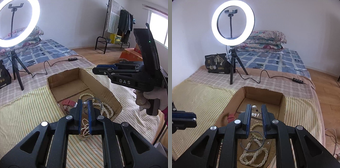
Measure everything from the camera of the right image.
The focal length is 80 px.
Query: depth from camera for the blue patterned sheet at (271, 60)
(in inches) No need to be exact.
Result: 31in
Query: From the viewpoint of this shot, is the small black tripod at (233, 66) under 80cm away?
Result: yes
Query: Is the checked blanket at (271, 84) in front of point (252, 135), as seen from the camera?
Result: no
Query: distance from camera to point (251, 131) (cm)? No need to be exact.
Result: 21cm
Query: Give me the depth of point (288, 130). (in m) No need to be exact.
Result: 0.07m
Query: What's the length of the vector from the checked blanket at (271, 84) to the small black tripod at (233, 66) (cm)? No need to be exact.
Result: 23cm
